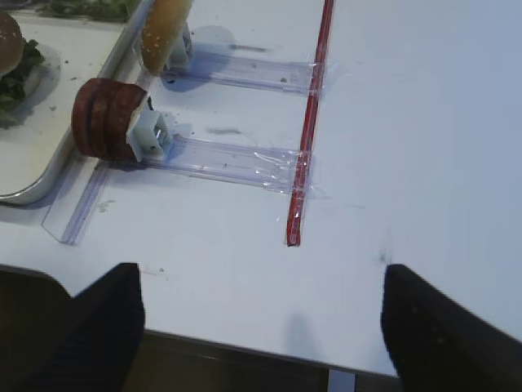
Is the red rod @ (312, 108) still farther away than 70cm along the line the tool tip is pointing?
No
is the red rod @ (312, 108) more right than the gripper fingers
Yes
